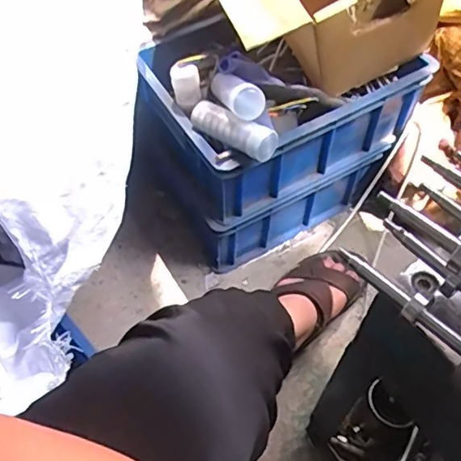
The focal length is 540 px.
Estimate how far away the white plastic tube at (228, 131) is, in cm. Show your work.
Opposite edges: (191, 111), (275, 150)
Real size ≈ 12.4 cm
Size in pixels = √((275 - 191)² + (150 - 111)²) = 93 px
Distance = focal length · real size / size in pixels = 540 · 12.4 / 93 = 72.0 cm
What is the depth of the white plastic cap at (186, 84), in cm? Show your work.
Opposite edges: (184, 64), (191, 108)
Real size ≈ 6.3 cm
Size in pixels = √((191 - 184)² + (108 - 64)²) = 45 px
Distance = focal length · real size / size in pixels = 540 · 6.3 / 45 = 75.6 cm
